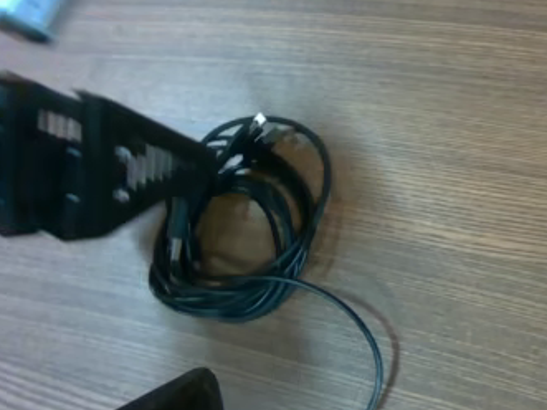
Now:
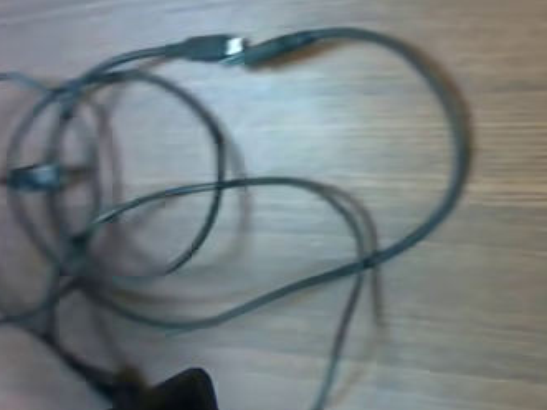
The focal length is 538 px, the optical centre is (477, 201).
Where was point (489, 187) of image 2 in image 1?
[462, 237]
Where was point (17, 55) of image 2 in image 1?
[126, 81]
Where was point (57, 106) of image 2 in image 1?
hidden
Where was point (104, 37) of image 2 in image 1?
[200, 81]
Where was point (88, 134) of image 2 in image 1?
hidden
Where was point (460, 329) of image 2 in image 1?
[412, 348]
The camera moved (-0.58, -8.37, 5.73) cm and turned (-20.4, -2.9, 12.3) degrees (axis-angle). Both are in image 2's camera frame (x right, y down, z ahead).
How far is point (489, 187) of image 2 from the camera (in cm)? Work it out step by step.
In image 1: (462, 237)
Lens distortion: small
Without the rotation = (462, 237) rotated by (20.4, 2.9, -12.3) degrees = (476, 42)
Shift in y = 42 - 187 = -145 px
Pixels from centre = 42 - 201 = -159 px
Depth = (focal length * move down - pixels from centre * move ahead) / shift = (538 * (-8.37) - (-159) * 5.73) / (-145) = (-4503.06 - (-911.07)) / (-145) = -3591.99 / (-145) = 24.8 cm
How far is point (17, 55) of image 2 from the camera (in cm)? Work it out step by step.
In image 1: (126, 81)
Lens distortion: too large to triangulate
Estimated depth ~ 30.2 cm
